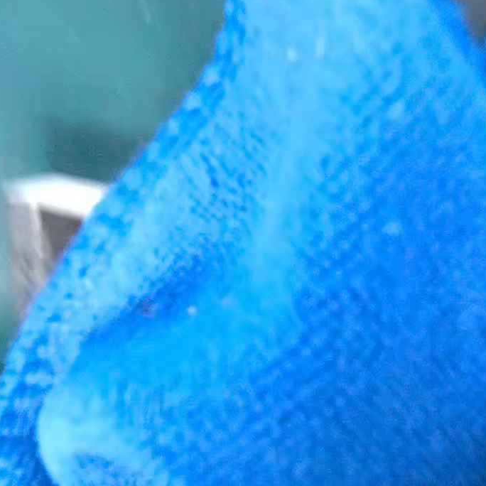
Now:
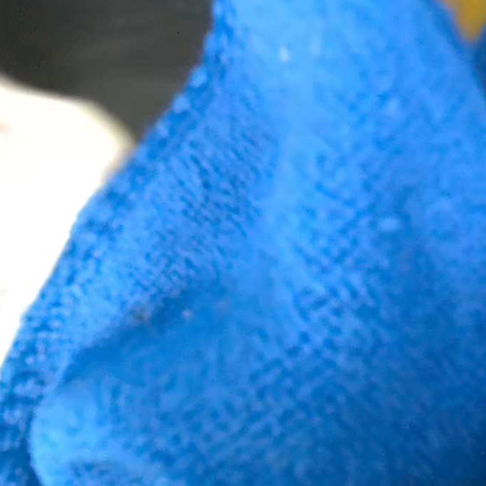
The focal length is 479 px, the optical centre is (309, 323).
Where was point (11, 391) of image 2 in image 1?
on the gripper
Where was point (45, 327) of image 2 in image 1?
moved
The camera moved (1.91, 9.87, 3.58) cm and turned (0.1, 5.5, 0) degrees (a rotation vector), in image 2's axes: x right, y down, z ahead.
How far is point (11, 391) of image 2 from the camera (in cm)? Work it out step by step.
Same point in image 1: it moves with the camera, so can't triangulate
Estimated depth ≈ 7.7 cm
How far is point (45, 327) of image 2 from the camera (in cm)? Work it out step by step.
Same point in image 1: it moved, so can't triangulate
Estimated depth ≈ 7.5 cm
